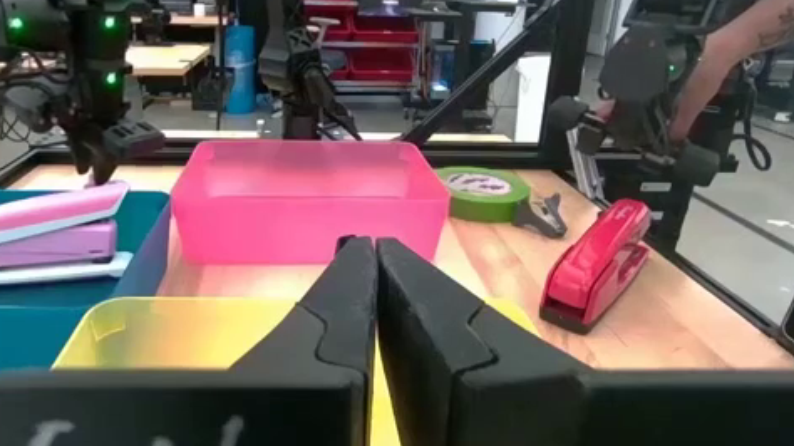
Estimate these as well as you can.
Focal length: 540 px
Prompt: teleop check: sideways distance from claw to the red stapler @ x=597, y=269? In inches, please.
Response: Right: 7.7 in.

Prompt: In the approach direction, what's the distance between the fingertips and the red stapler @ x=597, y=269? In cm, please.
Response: 26.8 cm.

